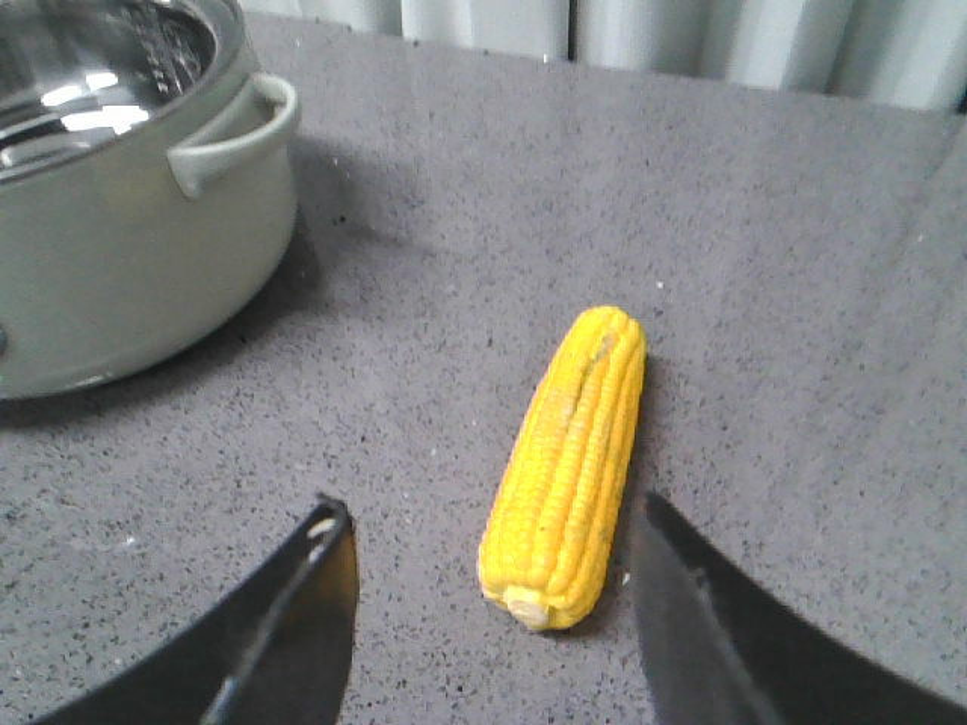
Query: Would you need to add to the pot at pixel x=148, y=189's x-coordinate to reach the centre's x?
A) no
B) yes
Result: B)
Query: Which side edge, right or left, would the pot at pixel x=148, y=189 leave the frame through if it took the shortest horizontal path out?
A) left
B) right
Result: A)
